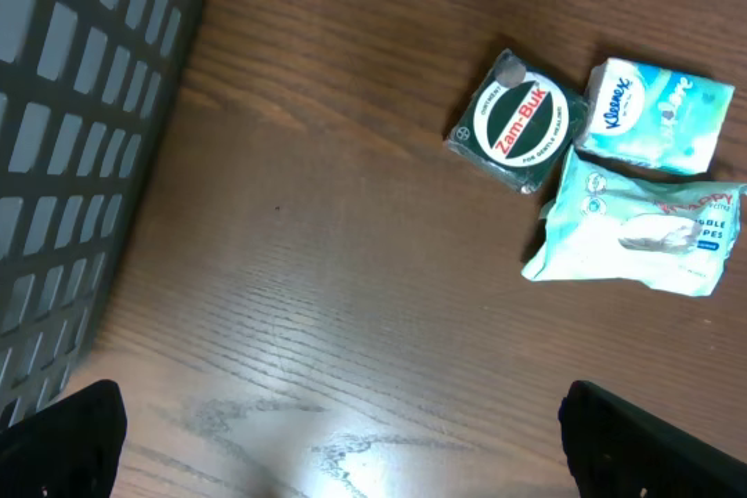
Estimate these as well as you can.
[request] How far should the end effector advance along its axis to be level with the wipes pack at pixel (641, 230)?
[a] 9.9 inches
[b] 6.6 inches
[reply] [b] 6.6 inches
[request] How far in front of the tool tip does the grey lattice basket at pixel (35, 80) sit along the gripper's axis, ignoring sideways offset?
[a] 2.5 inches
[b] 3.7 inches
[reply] [b] 3.7 inches
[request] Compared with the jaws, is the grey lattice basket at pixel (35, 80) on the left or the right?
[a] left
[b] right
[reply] [a] left
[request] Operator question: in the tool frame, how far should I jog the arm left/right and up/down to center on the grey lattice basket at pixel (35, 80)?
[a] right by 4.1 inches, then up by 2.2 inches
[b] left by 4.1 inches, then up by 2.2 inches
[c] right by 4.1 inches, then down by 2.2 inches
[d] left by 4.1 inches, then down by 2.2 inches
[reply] [b] left by 4.1 inches, then up by 2.2 inches
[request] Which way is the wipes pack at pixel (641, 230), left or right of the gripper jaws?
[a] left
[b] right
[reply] [b] right
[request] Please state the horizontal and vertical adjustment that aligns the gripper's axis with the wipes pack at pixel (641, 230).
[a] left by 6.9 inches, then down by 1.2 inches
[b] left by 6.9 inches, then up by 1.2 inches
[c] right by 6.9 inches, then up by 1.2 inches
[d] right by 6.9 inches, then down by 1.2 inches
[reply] [d] right by 6.9 inches, then down by 1.2 inches
